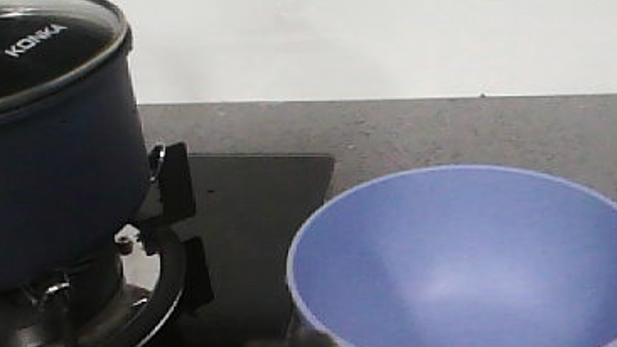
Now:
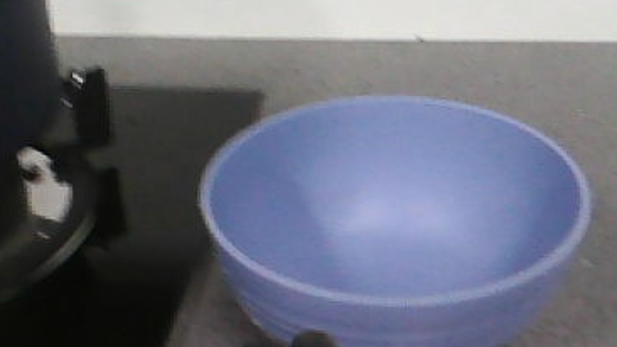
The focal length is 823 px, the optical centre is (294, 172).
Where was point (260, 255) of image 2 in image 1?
[345, 327]
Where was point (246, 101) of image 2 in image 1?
[318, 168]
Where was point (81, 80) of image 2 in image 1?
[163, 153]
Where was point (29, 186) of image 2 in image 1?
[122, 258]
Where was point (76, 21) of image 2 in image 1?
[153, 90]
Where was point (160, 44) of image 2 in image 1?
[231, 110]
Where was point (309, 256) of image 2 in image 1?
[391, 326]
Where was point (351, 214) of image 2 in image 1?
[430, 282]
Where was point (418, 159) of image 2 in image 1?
[494, 226]
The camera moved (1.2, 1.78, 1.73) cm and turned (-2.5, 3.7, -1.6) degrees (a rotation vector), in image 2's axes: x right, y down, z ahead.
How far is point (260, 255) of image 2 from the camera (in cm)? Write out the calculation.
In image 1: (345, 327)
Lens distortion: small
With the camera's turn undone = (345, 327) rotated by (2.5, -3.7, 1.6) degrees = (288, 290)
Parallax in y = 290 − 255 = 35 px
Pixels from centre = 290 − 172 = 118 px
Depth = (focal length × move down − pixels from centre × move ahead) / parallax = (823 × 1.78 − 118 × 1.73) / 35 = (1464.94 − 204.14) / 35 = 1260.8 / 35 = 36.0 cm
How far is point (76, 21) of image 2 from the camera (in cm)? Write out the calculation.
In image 1: (153, 90)
Lens distortion: small
With the camera's turn undone = (153, 90) rotated by (2.5, -3.7, 1.6) degrees = (100, 47)
Parallax in y = 47 − 21 = 26 px
Pixels from centre = 47 − 172 = -125 px
Depth = (focal length × move down − pixels from centre × move ahead) / parallax = (823 × 1.78 − (-125) × 1.73) / 26 = (1464.94 − (-216.25)) / 26 = 1681.19 / 26 = 64.7 cm
